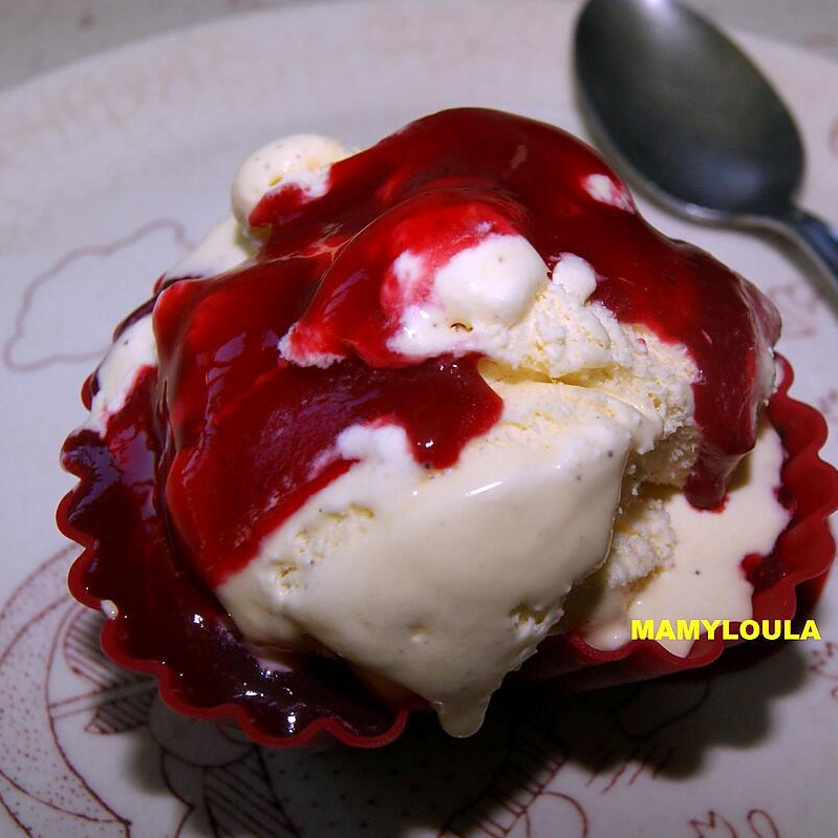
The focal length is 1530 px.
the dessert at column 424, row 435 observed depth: 14 cm
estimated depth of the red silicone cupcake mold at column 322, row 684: 15 cm
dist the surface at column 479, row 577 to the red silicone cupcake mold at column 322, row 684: 2 cm
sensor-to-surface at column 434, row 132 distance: 17 cm
